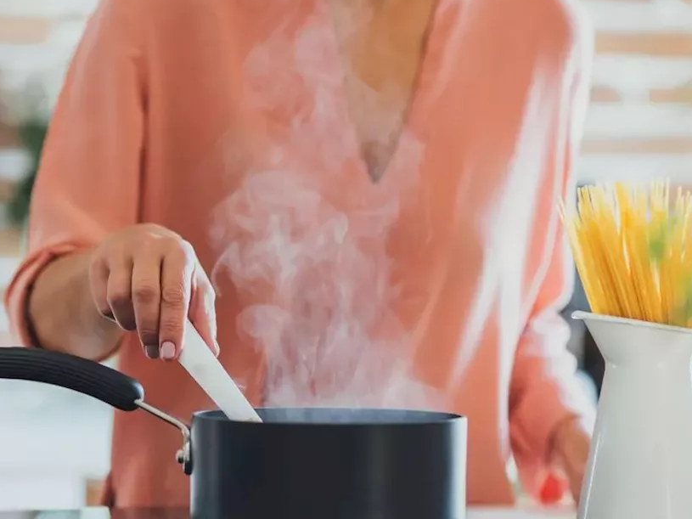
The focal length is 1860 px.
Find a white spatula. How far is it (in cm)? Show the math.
Position in the image: (211, 375)
Edges: (110, 313), (253, 421)
Apparent size = √((253 − 110)² + (421 − 313)²) = 179 px
Physical size ≈ 11.9 cm
Depth = focal length × physical size ÷ apparent size = 1860 × 11.9 ÷ 179 = 123.7 cm
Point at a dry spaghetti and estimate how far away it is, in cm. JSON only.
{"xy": [646, 250], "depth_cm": 124.1}
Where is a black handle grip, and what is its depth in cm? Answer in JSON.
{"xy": [51, 372], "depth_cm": 122.7}
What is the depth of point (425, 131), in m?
1.685
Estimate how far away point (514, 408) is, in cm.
171.7
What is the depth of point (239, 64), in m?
1.670
